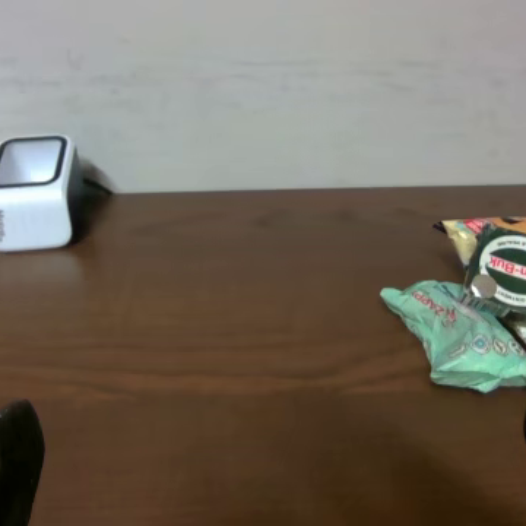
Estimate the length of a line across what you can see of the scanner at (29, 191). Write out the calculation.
Actual span ≈ 12.2 cm
Edges: (25, 138), (34, 249)
Span in pixels = √((34 - 25)² + (249 - 138)²) = 111 px
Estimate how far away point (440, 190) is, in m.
0.614
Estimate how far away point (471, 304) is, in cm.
34.9
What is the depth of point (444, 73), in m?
0.551
